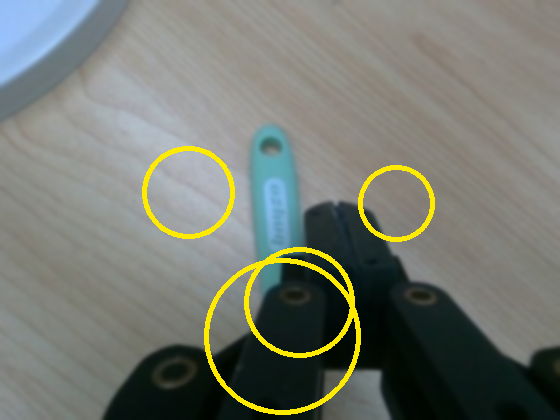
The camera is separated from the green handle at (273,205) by 12 cm.
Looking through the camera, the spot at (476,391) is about 5 cm away.
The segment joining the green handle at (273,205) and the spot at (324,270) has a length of 5 cm.
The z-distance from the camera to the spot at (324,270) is 8 cm.
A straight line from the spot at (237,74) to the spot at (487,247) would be 11 cm long.
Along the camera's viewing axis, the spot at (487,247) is 13 cm out.
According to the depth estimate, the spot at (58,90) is 14 cm from the camera.
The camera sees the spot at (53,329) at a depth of 12 cm.
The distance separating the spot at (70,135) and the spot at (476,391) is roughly 14 cm.
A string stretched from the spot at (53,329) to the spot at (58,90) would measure 8 cm.
